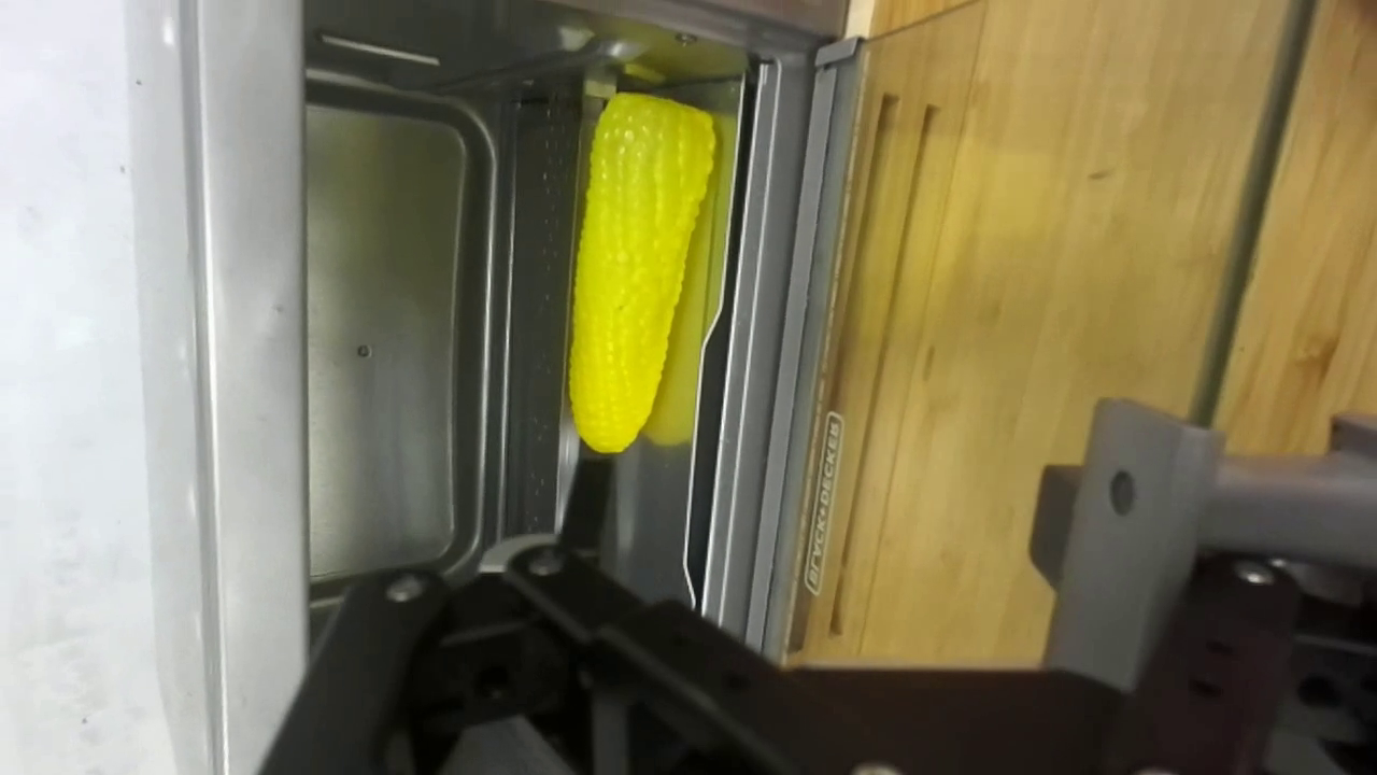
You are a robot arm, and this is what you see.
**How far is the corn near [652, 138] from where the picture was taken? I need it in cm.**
30.8 centimetres.

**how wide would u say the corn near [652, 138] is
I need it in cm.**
4.6 centimetres.

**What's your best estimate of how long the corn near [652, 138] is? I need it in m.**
0.156 metres.

